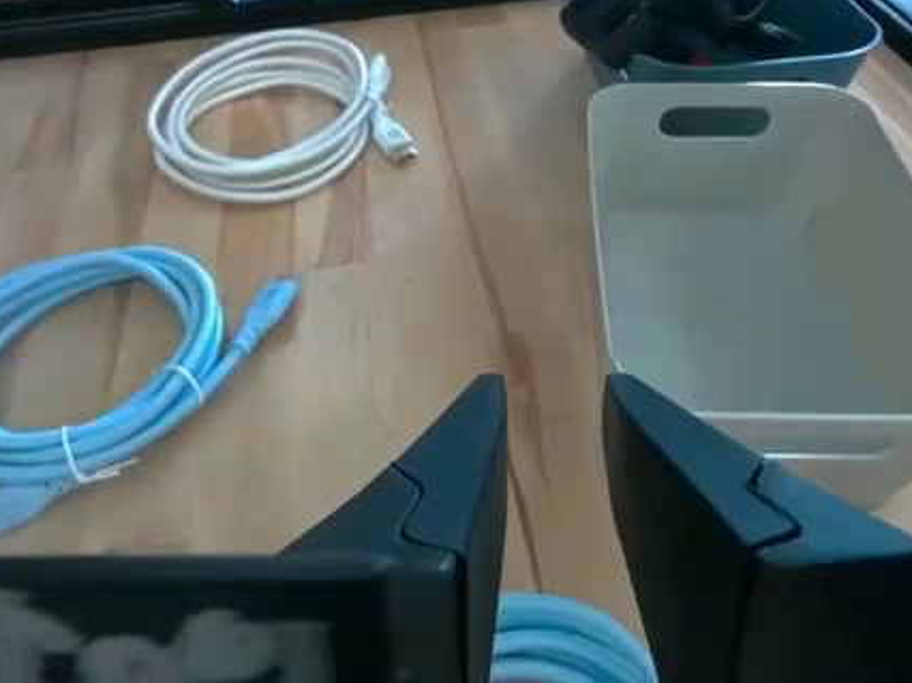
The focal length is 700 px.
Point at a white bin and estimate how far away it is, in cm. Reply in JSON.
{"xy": [799, 317], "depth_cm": 35.1}
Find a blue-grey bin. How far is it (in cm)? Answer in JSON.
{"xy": [814, 9], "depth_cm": 44.9}
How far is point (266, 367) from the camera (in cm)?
33.7
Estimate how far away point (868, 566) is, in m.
0.049
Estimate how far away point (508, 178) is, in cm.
43.2
